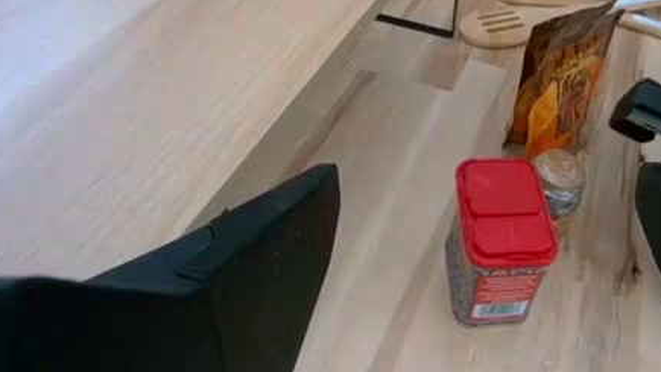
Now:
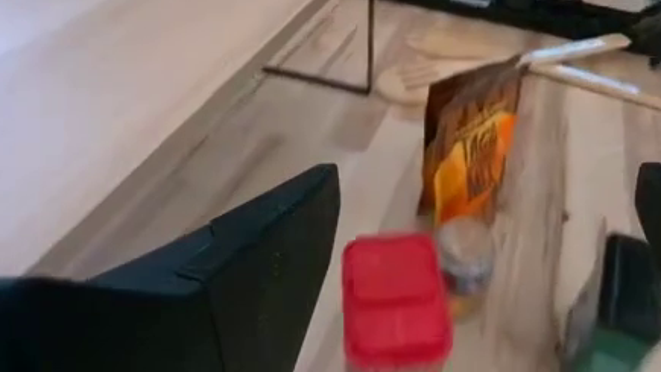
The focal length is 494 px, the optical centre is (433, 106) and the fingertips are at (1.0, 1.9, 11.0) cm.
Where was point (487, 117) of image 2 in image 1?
[580, 60]
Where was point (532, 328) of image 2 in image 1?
[611, 253]
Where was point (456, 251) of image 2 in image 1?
[551, 177]
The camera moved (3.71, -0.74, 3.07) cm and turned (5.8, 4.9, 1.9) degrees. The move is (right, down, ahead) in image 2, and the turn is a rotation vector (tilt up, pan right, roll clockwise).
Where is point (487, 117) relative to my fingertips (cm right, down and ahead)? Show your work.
Same point in image 1: (580, 60)
Lens distortion: small
With the camera's turn undone = (580, 60) rotated by (-5.8, -4.9, -1.9) degrees = (534, 107)
Disparity in x = 534 - 487 = 47 px
Pixels from centre = 534 - 433 = 101 px
Depth = (focal length × move right - pixels from centre × move ahead) / disparity = (494 × 3.71 - 101 × 3.07) / 47 = (1832.74 - 310.07) / 47 = 1522.67 / 47 = 32.4 cm
Right of the camera = (x - centre x) × depth / focal length = (487 - 433) × 32.4 / 494 = 3.5 cm
Down from the camera = (y - centre y) × depth / focal length = (117 - 106) × 32.4 / 494 = 0.7 cm
Offset = (right, down, depth) - fingertips = (3.5, 0.7, 32.4) - (1.0, 1.9, 11.0) = (2.5, -1.2, 21.4) cm
Between the fingers? no
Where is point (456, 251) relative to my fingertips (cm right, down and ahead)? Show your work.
Same point in image 1: (551, 177)
Lens distortion: small
With the camera's turn undone = (551, 177) rotated by (-5.8, -4.9, -1.9) degrees = (512, 224)
Disparity in x = 512 - 456 = 56 px
Pixels from centre = 512 - 433 = 79 px
Depth = (focal length × move right - pixels from centre × move ahead) / disparity = (494 × 3.71 - 79 × 3.07) / 56 = (1832.74 - 242.53) / 56 = 1590.21 / 56 = 28.4 cm
Right of the camera = (x - centre x) × depth / focal length = (456 - 433) × 28.4 / 494 = 1.3 cm
Down from the camera = (y - centre y) × depth / focal length = (251 - 106) × 28.4 / 494 = 8.3 cm
Offset = (right, down, depth) - fingertips = (1.3, 8.3, 28.4) - (1.0, 1.9, 11.0) = (0.3, 6.4, 17.4) cm
Between the fingers? no
